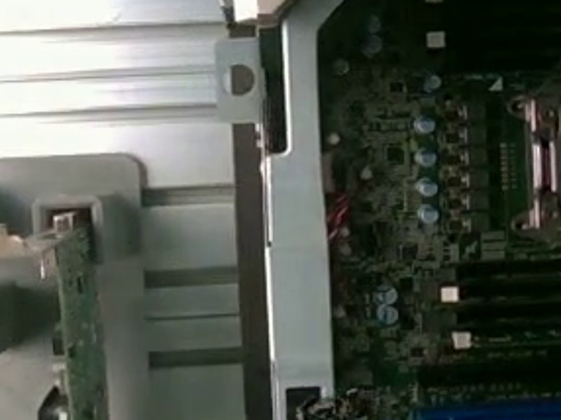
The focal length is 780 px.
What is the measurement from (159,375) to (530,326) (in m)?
0.180

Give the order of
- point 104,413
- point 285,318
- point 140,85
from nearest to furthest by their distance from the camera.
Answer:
1. point 285,318
2. point 104,413
3. point 140,85

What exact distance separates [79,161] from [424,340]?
0.186 meters

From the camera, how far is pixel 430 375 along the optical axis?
1.186ft

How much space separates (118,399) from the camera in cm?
38.0

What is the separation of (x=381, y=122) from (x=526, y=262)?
0.094m

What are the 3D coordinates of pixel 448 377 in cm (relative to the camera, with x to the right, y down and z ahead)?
(7.9, 7.9, 36.1)

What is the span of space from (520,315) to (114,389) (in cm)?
19.8

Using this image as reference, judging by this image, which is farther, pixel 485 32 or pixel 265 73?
pixel 485 32

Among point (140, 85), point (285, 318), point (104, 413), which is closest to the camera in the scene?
point (285, 318)

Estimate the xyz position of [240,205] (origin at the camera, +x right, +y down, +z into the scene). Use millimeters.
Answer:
(-19, -2, 362)

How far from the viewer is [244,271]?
364 millimetres

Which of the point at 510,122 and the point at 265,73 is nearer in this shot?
the point at 265,73

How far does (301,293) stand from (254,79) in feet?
0.208

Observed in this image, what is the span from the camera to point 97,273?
1.235 ft

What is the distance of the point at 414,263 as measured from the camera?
361 mm

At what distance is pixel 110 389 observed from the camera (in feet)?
1.244

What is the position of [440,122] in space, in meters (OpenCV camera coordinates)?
(0.074, -0.041, 0.357)

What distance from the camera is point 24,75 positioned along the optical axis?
37.8 cm

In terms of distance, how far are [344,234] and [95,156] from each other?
12.7cm

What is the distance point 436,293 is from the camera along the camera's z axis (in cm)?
36.0

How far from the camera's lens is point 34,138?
0.379 m
